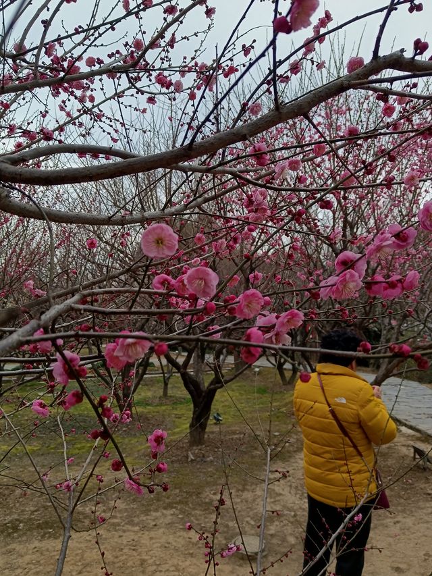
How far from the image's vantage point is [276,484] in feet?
17.7

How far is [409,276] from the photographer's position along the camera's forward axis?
4.48 feet

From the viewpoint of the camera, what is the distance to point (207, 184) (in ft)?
20.7

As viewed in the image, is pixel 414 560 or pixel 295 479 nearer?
pixel 414 560

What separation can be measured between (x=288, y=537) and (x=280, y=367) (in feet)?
22.0

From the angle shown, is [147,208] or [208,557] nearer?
[208,557]

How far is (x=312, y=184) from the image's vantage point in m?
7.09

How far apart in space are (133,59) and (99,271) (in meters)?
4.68

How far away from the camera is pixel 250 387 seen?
40.7 ft

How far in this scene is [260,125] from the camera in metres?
1.54

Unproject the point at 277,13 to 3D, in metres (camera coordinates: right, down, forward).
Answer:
(0.19, -0.83, 1.30)

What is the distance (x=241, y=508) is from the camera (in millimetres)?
4754

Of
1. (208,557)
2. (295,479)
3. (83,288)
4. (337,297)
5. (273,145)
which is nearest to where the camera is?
(337,297)

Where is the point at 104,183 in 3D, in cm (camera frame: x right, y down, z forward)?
(-224, -211, 866)

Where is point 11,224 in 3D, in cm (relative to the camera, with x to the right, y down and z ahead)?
(-409, -127, 859)

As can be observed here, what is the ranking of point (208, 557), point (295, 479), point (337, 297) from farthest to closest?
point (295, 479) > point (208, 557) > point (337, 297)

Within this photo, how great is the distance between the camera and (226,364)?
1566cm

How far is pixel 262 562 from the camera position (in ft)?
12.3

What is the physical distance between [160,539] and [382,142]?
673 cm

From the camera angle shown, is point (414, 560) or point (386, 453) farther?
point (386, 453)

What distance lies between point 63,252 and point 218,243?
23.5ft

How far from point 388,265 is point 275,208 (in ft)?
12.6

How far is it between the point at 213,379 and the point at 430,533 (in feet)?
11.2
